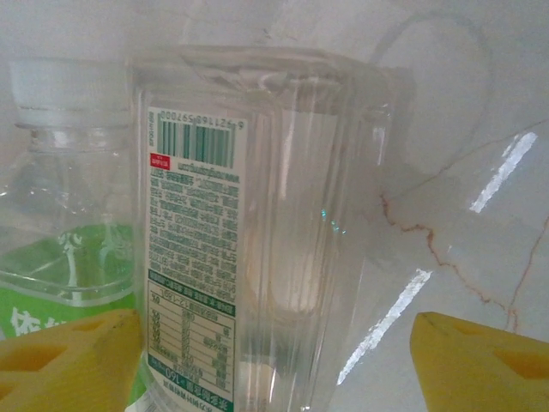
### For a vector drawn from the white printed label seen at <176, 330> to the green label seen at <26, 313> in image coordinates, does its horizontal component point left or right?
left

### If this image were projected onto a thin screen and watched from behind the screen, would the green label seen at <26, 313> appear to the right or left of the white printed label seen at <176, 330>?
right

